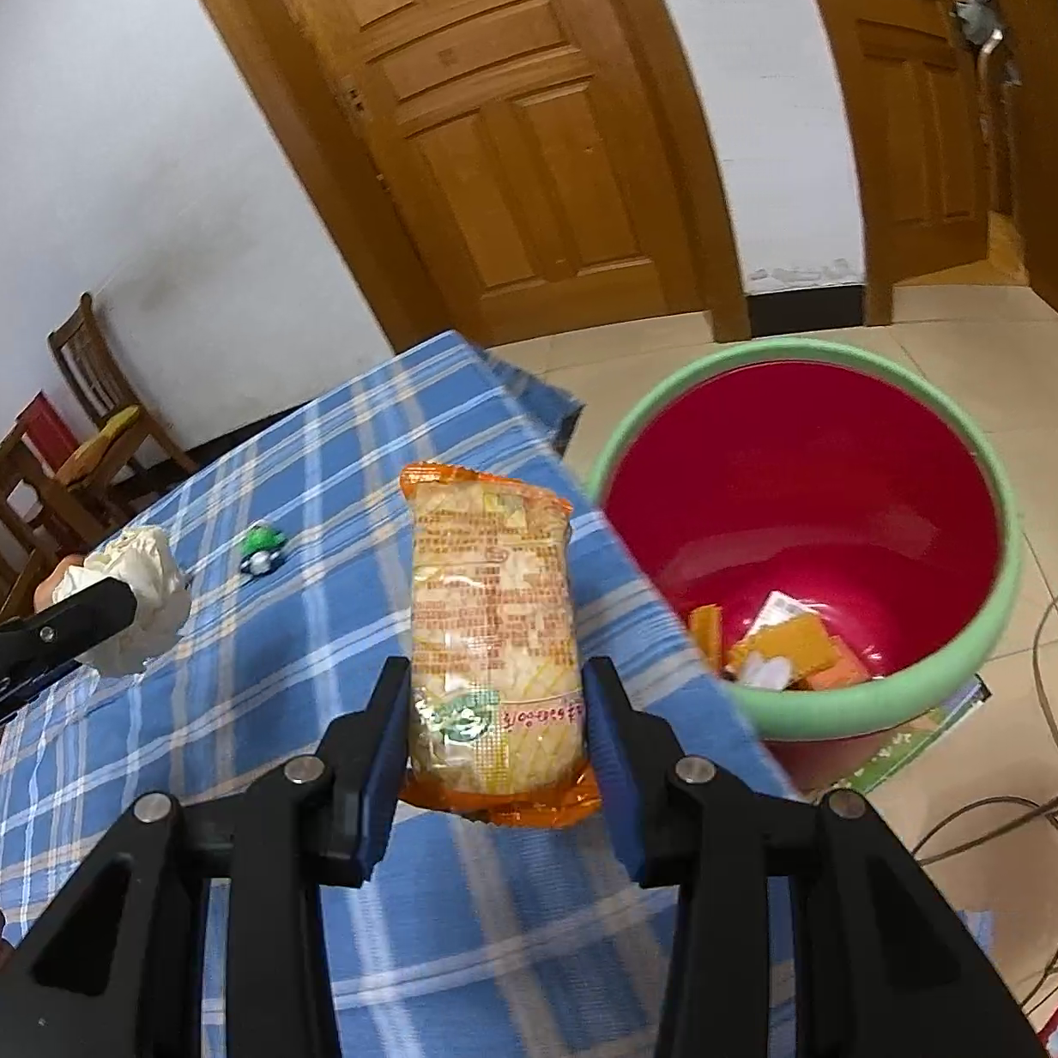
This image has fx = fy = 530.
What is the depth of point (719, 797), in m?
0.07
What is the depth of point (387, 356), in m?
1.46
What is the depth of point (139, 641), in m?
0.16
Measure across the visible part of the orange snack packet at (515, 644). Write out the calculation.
Physical size ≈ 3.7 cm
Opposite edges: (411, 645), (574, 644)
Size in the image = √((574 − 411)² + (645 − 644)²) = 163 px
